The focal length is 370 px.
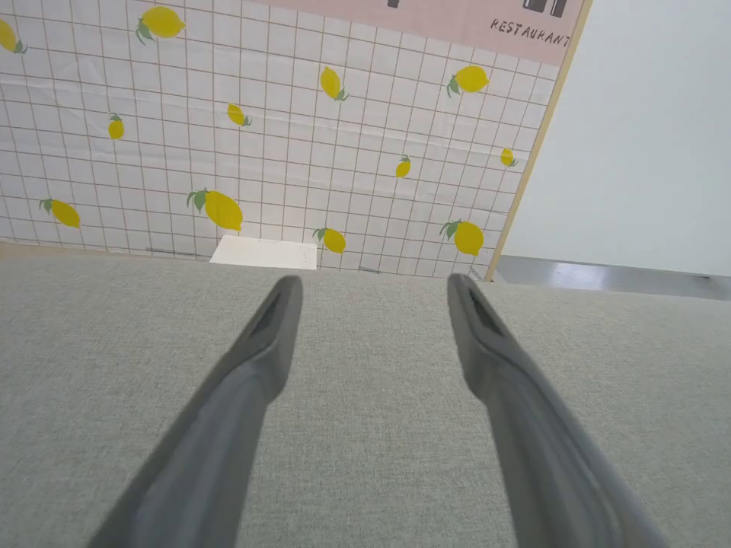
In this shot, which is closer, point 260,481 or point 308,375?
point 260,481

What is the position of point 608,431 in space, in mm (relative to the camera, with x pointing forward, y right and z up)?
(245, 160, -104)

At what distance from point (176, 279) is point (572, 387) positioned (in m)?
0.335

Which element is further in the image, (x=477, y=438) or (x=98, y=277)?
(x=98, y=277)

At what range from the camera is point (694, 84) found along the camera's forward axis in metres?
0.978

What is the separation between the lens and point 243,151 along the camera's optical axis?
0.761m

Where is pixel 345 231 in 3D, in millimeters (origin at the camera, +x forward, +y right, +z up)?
(886, -47, 103)

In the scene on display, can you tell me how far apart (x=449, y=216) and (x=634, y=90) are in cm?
64.0

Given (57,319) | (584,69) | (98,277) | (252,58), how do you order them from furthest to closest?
(584,69) > (252,58) > (98,277) > (57,319)

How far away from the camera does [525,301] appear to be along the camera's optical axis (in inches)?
15.34

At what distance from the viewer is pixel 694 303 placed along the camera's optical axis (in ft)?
1.558

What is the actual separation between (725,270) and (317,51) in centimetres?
163.5

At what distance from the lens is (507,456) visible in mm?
66

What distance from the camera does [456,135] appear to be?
795 mm

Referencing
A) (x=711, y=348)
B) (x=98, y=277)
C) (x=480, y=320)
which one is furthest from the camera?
(x=711, y=348)

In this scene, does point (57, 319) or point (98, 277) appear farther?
point (98, 277)

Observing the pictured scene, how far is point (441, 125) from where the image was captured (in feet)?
2.561

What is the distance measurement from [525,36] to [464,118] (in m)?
0.189

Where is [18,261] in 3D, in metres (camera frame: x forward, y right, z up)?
(0.329, -0.322, 0.011)

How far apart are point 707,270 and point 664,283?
6.42 inches

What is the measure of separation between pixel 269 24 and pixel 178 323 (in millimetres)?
620

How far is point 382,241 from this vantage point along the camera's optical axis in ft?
2.989

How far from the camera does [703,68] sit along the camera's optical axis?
95.9 cm
